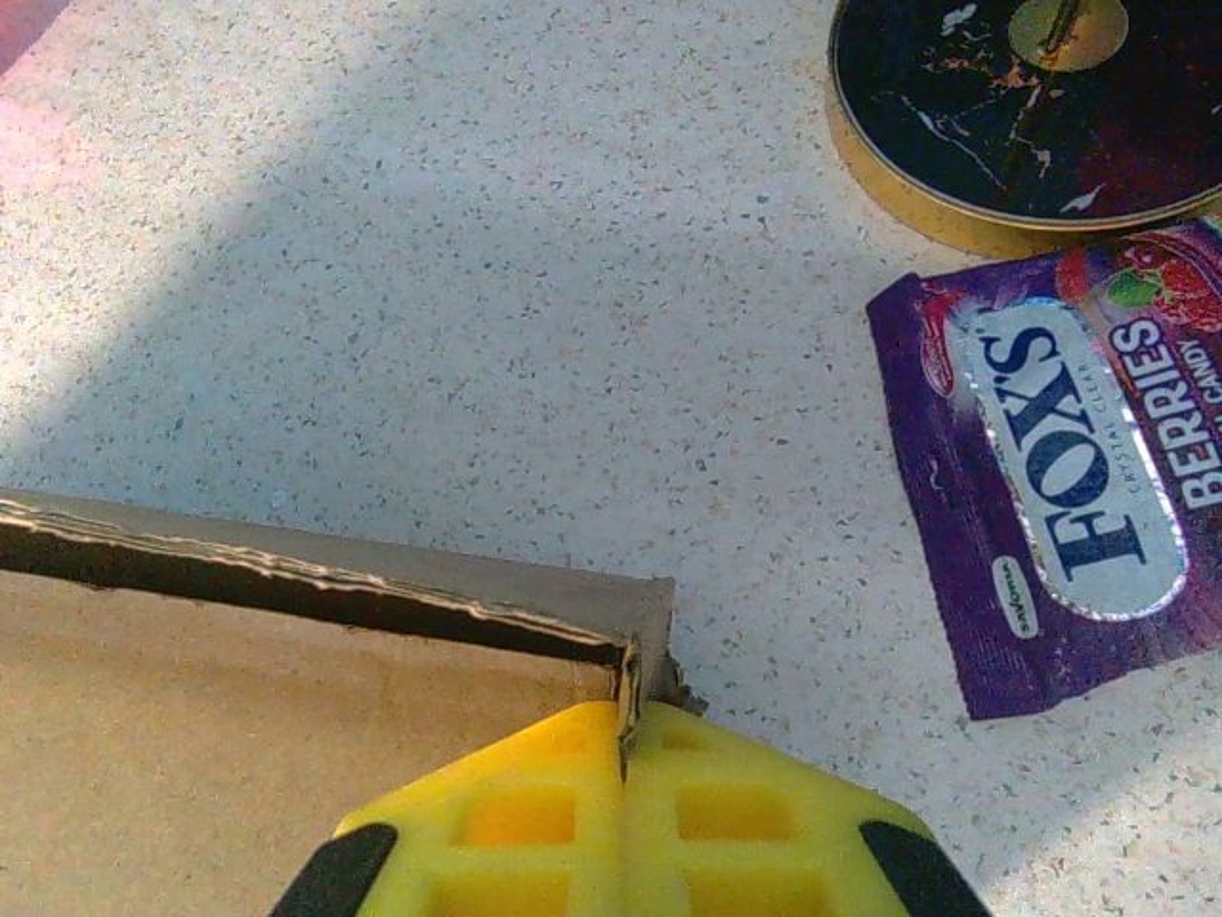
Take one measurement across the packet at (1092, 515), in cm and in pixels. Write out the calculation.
Actual span ~ 12.4 cm
Edges: (1042, 256), (1123, 674)
Span in the image = sqrt((1123 - 1042)**2 + (674 - 256)**2) = 426 px
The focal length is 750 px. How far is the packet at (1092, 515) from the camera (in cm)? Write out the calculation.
Depth = focal length * actual span / span in the image = 750 * 12.4 / 426 = 21.8 cm
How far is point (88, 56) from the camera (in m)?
0.40
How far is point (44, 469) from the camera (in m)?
0.33
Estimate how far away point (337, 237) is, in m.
0.32
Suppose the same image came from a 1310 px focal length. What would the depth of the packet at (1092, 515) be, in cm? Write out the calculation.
Depth = focal length * actual span / span in the image = 1310 * 12.4 / 426 = 38.1 cm
